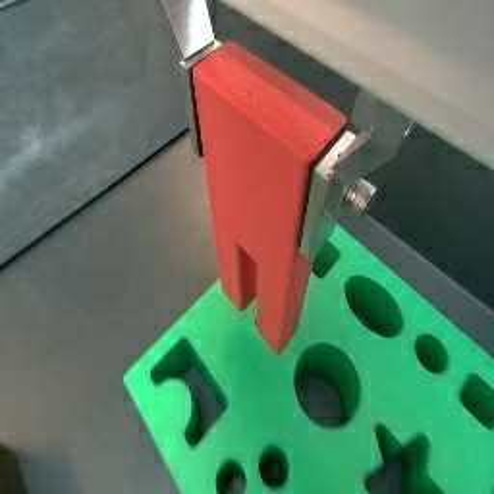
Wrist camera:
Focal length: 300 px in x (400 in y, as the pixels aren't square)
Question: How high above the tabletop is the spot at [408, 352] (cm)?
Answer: 5.0 centimetres

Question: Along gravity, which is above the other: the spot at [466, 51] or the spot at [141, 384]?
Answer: the spot at [466, 51]

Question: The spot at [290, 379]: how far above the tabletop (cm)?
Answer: 5.0 centimetres

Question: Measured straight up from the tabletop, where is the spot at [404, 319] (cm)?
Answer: 5.0 centimetres

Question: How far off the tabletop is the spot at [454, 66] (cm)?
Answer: 26.1 centimetres

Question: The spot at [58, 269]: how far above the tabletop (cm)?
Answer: 0.0 centimetres

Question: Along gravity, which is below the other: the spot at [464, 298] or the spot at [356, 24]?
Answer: the spot at [464, 298]

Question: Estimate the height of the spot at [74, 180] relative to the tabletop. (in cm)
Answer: 2.2 centimetres

